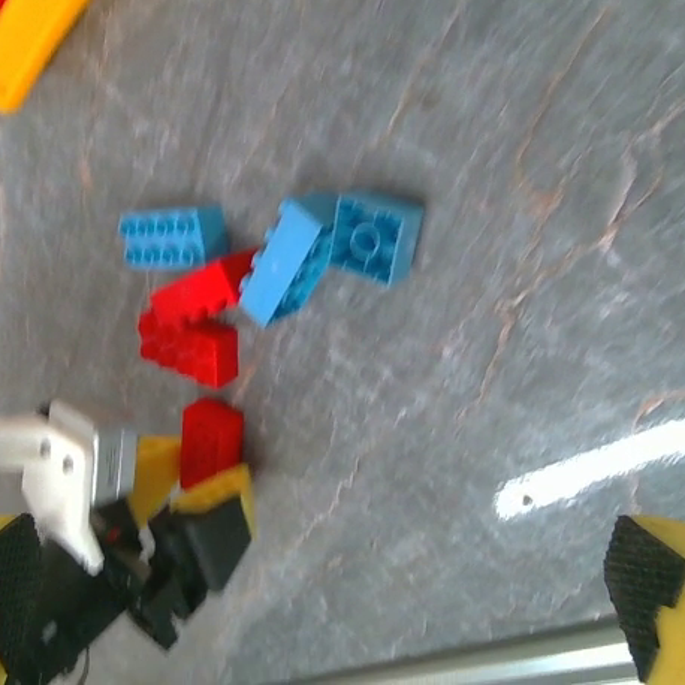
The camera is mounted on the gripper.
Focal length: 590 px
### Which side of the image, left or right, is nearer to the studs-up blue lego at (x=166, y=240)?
left

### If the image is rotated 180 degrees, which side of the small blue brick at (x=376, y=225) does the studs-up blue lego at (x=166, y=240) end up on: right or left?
right

